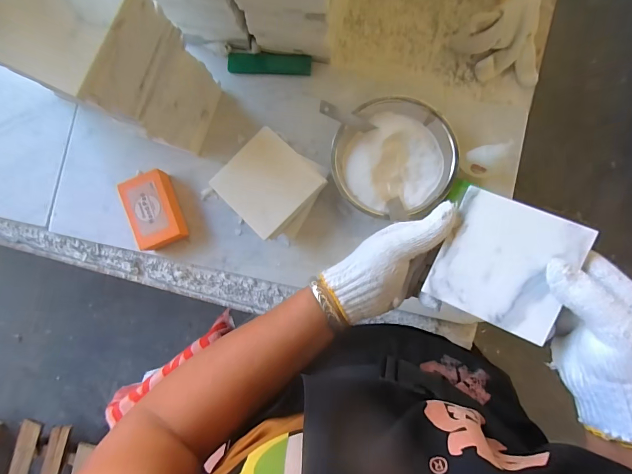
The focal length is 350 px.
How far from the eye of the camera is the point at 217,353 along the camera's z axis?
308 millimetres

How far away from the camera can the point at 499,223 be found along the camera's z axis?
286 mm

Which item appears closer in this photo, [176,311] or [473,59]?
[473,59]

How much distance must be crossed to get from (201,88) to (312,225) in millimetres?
217

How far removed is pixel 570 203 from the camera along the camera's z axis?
1.28 meters

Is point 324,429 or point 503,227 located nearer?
point 324,429

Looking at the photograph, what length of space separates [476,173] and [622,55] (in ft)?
4.26

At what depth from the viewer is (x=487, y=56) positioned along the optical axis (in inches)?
18.14

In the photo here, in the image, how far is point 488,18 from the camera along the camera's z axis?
0.42 meters

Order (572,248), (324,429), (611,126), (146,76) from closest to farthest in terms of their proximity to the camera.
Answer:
(324,429), (572,248), (146,76), (611,126)

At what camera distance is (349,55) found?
18.82 inches

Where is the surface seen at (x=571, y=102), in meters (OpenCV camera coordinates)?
(0.966, -0.511, 1.311)

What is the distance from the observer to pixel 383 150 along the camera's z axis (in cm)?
42.7

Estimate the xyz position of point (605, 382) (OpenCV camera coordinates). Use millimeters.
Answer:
(211, 106, 252)

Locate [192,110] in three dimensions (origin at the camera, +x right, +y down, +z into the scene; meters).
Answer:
(-0.152, -0.155, 0.425)

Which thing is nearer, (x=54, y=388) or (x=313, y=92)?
(x=313, y=92)

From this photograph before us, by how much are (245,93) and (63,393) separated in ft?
4.50

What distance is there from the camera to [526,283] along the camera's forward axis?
0.915 ft

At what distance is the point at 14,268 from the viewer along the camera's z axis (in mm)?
1314

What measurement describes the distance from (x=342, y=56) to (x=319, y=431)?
45.9 centimetres

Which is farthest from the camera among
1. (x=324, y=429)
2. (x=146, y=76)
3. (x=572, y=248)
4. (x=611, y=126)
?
(x=611, y=126)

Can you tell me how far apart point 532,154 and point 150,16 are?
1472 millimetres

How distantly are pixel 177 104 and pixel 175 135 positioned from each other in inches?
1.69
